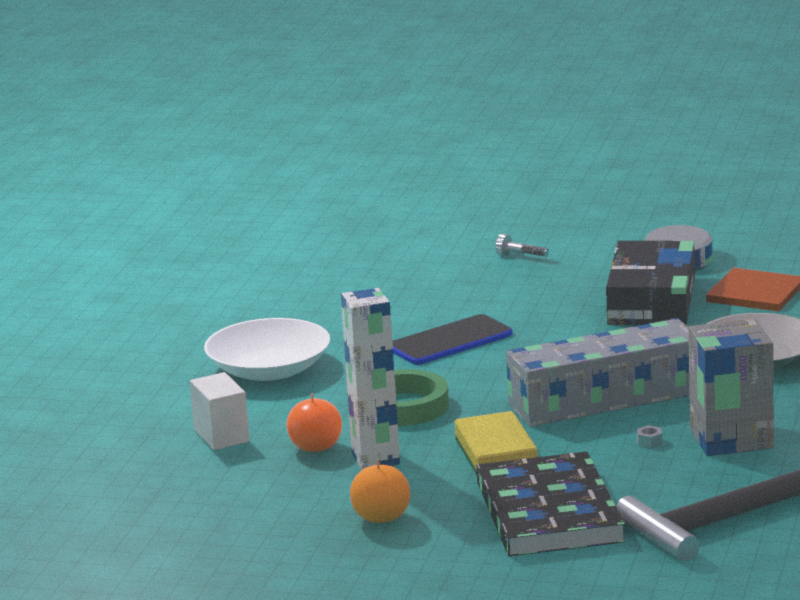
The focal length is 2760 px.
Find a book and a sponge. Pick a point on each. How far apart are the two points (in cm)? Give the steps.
Book: pixel (549, 504), depth ≈ 281.3 cm
Sponge: pixel (493, 439), depth ≈ 295.6 cm
Offset in the image plane ≈ 7.9 cm
Depth offset = 295.6 − 281.3 = 14.3 cm
Straight-line distance = √(offset in the image plane² + depth offset²) = √(7.9² + 14.3²) = 16.3 cm
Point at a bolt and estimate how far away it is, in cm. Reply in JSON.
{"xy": [509, 246], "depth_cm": 350.8}
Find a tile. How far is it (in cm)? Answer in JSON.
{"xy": [754, 289], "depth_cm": 334.6}
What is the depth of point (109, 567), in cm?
278.5
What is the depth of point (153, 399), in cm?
316.7
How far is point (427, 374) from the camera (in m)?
3.129
